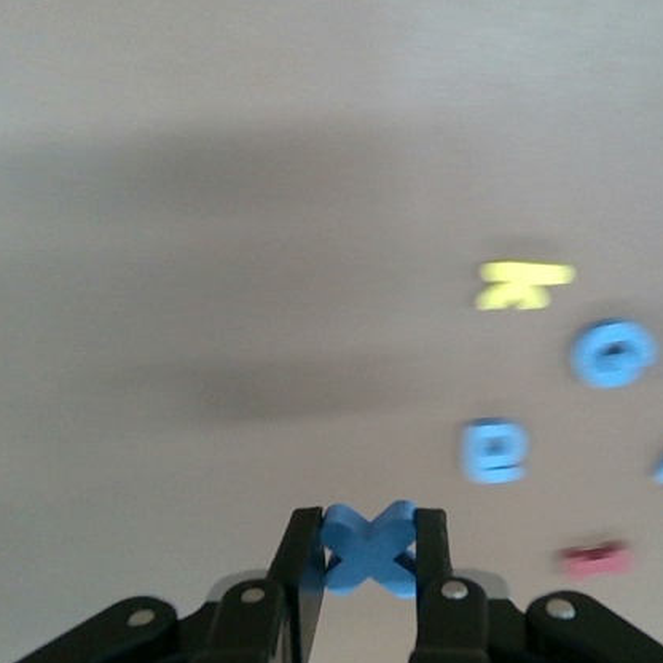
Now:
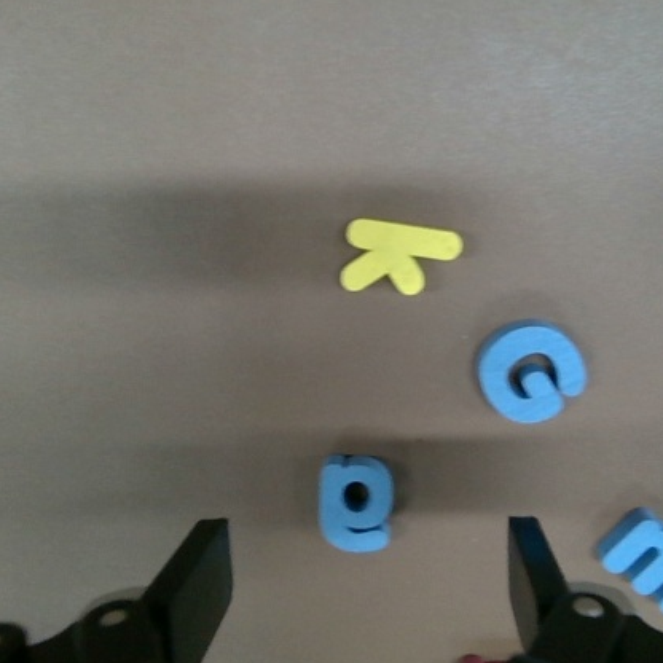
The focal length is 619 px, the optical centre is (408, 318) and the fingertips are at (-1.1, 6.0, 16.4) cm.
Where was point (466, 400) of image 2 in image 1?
[570, 374]
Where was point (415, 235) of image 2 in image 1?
[540, 270]
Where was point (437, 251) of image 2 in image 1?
[555, 279]
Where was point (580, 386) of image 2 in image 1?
[652, 359]
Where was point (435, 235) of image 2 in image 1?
[553, 268]
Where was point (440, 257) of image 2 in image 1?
[557, 283]
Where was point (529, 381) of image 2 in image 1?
[616, 359]
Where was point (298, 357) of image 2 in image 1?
[452, 356]
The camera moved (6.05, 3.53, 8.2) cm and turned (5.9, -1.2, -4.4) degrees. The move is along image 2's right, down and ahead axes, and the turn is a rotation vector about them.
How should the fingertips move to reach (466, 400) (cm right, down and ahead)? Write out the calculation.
In image 1: (570, 374)
Lens distortion: small
With the camera's turn undone = (570, 374) rotated by (-5.9, 1.2, 4.4) degrees = (579, 453)
Parallax in x = 579 - 466 = 113 px
Pixels from centre = 579 - 408 = 171 px
Depth = (focal length * move right - pixels from centre * move ahead) / parallax = (619 * 6.05 - 171 * 8.2) / 113 = (3744.95 - 1402.2) / 113 = 2342.75 / 113 = 20.7 cm
Right of the camera = (x - centre x) * depth / focal length = (466 - 408) * 20.7 / 619 = 1.9 cm
Down from the camera = (y - centre y) * depth / focal length = (400 - 318) * 20.7 / 619 = 2.7 cm
Offset = (right, down, depth) - fingertips = (1.9, 2.7, 20.7) - (-1.1, 6.0, 16.4) = (3.0, -3.3, 4.3) cm
Between the fingers? no
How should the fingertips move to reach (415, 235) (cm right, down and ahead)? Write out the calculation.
In image 1: (540, 270)
Lens distortion: small
With the camera's turn undone = (540, 270) rotated by (-5.9, 1.2, 4.4) degrees = (554, 344)
Parallax in x = 554 - 415 = 139 px
Pixels from centre = 554 - 408 = 146 px
Depth = (focal length * move right - pixels from centre * move ahead) / parallax = (619 * 6.05 - 146 * 8.2) / 139 = (3744.95 - 1197.2) / 139 = 2547.75 / 139 = 18.3 cm
Right of the camera = (x - centre x) * depth / focal length = (415 - 408) * 18.3 / 619 = 0.2 cm
Down from the camera = (y - centre y) * depth / focal length = (235 - 318) * 18.3 / 619 = -2.5 cm
Offset = (right, down, depth) - fingertips = (0.2, -2.5, 18.3) - (-1.1, 6.0, 16.4) = (1.3, -8.5, 1.9) cm
Between the fingers? no
